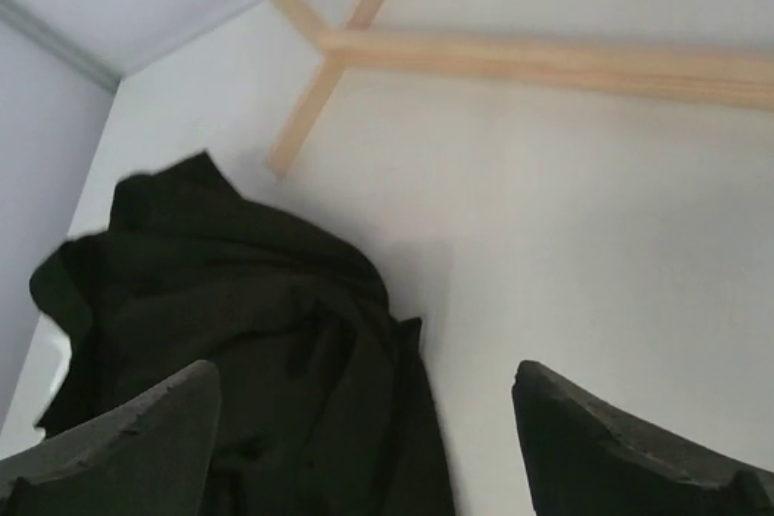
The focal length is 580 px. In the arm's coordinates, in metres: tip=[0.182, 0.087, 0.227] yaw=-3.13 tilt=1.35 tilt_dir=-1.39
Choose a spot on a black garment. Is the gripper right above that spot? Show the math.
Black garment: at (329, 490)
Spot straight below the gripper: (600, 463)
Error right in the image ≈ -0.169 m
Error up in the image ≈ -0.007 m
Image right, in the arm's axes = (cos(yaw), sin(yaw)) = (cos(-3.13), sin(-3.13)) = (-1.000, -0.012)
Image up, in the arm's axes = (-sin(yaw), cos(yaw)) = (0.012, -1.000)
Move = error right × image right + error up × image up = -0.169 × (-1.000, -0.012) + (-0.007) × (0.012, -1.000) = (0.169, 0.009) m
Goal = tip + move = (0.182, 0.087) + (0.169, 0.009) = (0.351, 0.096) m
Length of the move = √(0.169² + 0.009²) = 0.169 m
Lined up (within 0.02 m)? 0.169 ≥ 0.02, so no
